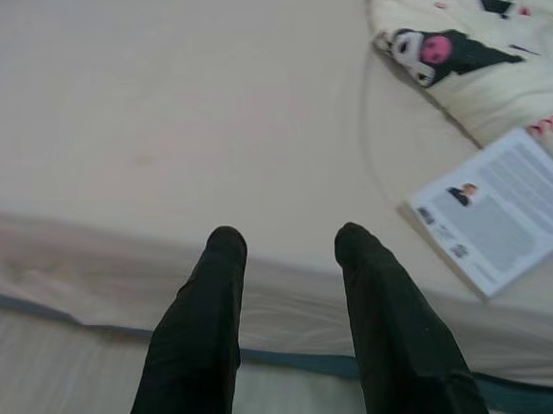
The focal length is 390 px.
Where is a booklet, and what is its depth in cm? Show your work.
Position in the image: (499, 211)
Edges: (466, 162), (539, 261)
Apparent size = sqrt((539 - 466)**2 + (261 - 162)**2) = 123 px
Real size ~ 13.9 cm
Depth = focal length * real size / apparent size = 390 * 13.9 / 123 = 44.1 cm
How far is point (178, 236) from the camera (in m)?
0.459
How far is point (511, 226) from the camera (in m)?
0.451
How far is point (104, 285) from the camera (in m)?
0.540
